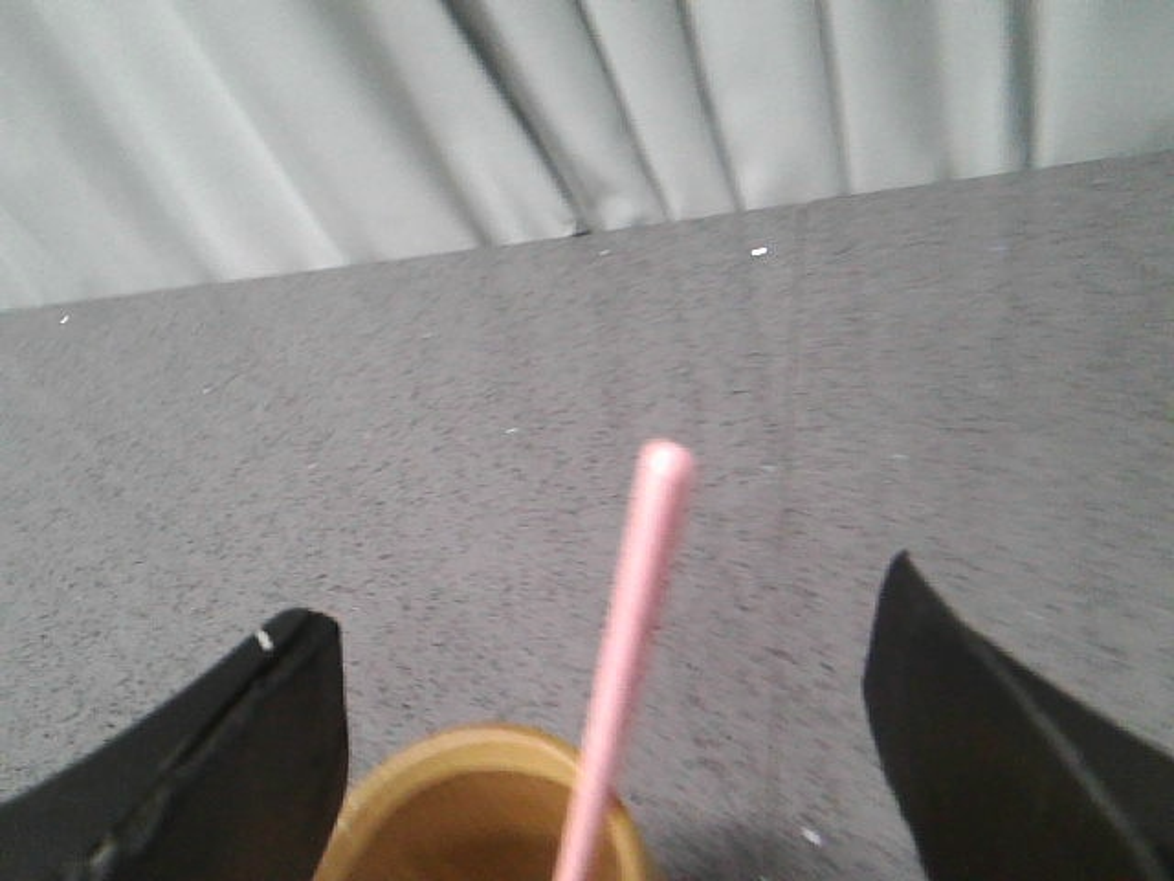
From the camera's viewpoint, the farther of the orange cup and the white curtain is the white curtain.
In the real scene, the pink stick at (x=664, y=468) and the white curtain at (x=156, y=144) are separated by 648 mm, point to point.
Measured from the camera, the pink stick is 164 mm away.
